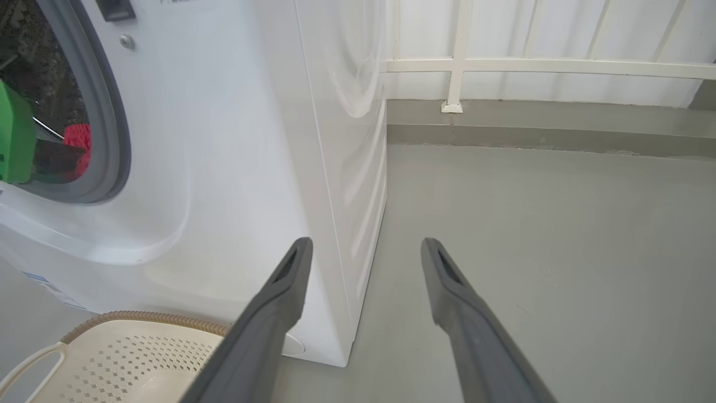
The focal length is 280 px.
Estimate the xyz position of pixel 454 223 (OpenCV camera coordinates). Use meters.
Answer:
(0.244, 0.001, 0.680)

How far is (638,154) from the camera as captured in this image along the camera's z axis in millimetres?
843

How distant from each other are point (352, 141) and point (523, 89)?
1069mm

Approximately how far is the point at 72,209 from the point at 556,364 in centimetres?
70.4

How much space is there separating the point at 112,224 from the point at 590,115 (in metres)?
1.32

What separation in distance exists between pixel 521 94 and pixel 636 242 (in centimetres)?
72.1

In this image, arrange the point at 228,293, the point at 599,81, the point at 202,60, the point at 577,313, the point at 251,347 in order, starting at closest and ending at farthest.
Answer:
the point at 251,347 < the point at 202,60 < the point at 228,293 < the point at 577,313 < the point at 599,81

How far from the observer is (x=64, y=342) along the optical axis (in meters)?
0.34

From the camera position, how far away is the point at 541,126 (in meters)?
0.88

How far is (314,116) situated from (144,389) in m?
0.52

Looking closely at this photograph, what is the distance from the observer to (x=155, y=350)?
416 mm

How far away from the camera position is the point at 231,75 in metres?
0.15

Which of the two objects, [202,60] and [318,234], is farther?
[318,234]

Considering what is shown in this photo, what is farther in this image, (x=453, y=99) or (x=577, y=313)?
(x=453, y=99)

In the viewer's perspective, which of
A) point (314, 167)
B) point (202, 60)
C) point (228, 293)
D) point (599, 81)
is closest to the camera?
point (202, 60)

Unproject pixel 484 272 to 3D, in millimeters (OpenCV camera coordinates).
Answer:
(267, 103, 565)

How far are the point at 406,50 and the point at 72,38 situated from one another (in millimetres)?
1071

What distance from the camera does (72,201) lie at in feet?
0.98

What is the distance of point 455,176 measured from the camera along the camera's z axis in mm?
836

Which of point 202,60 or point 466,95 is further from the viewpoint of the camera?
point 466,95

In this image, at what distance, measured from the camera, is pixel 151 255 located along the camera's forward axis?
1.014 ft

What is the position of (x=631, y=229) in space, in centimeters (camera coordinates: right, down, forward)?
(65.2, 1.6, 62.2)

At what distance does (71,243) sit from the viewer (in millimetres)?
348
